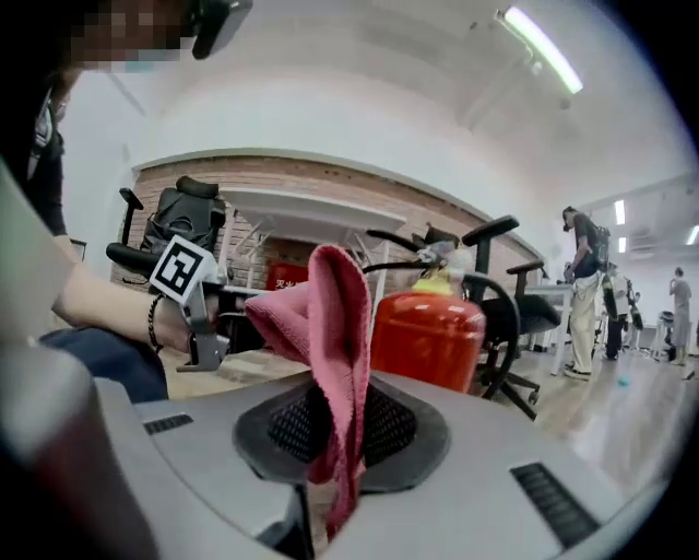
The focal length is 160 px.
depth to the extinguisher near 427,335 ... 0.13 m
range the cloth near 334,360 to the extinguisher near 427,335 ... 0.08 m
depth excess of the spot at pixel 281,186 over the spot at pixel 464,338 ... 1.04 m
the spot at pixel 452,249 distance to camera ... 0.19 m
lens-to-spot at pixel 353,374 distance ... 0.09 m
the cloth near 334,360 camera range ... 0.09 m
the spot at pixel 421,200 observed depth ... 1.31 m
